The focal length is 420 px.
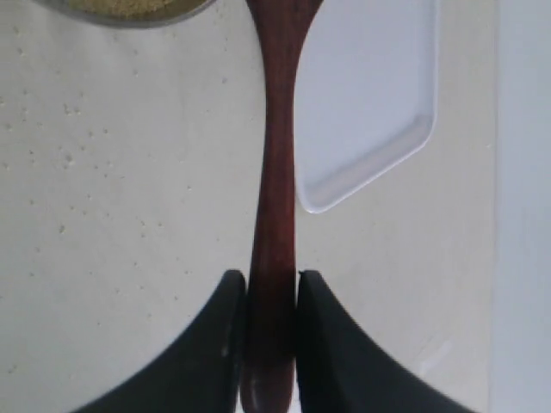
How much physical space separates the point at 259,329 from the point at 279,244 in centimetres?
2.1

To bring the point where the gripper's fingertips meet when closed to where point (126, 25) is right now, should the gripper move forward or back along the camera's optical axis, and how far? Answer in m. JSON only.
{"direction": "forward", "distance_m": 0.063}

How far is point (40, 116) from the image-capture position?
0.23 metres

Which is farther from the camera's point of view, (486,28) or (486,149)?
(486,149)

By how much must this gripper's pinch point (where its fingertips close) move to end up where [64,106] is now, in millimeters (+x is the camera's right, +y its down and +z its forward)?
(-115, -78, 117)

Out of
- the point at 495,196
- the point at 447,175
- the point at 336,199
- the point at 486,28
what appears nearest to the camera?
the point at 336,199

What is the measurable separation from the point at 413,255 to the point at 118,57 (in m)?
0.42

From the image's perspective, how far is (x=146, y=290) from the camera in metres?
0.30

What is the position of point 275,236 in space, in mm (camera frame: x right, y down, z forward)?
(0, 12, 108)

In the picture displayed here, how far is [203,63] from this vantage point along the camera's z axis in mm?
281

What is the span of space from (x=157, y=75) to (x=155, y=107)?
20 millimetres

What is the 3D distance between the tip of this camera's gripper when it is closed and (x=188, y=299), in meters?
0.23

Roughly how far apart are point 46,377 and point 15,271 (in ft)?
0.26

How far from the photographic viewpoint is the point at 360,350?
0.08m

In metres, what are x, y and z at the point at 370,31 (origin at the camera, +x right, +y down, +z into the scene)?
(0.083, -0.135, 0.366)

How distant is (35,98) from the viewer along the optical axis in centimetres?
22.7

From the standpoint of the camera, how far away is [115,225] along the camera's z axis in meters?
0.28

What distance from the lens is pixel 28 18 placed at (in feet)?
0.71

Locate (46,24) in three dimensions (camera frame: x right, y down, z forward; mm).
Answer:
(-118, -85, 221)

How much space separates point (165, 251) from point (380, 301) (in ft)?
1.01

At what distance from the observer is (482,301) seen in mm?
728

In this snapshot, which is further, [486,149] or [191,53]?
[486,149]

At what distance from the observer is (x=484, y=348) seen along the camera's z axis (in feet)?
2.64

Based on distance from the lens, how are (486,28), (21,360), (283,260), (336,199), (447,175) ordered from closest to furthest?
(283,260)
(21,360)
(336,199)
(486,28)
(447,175)

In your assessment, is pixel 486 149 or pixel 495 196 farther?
pixel 495 196

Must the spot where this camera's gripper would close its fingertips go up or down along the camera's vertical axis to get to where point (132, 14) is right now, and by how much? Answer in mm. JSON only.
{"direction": "up", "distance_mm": 114}

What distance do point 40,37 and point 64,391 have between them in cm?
22.5
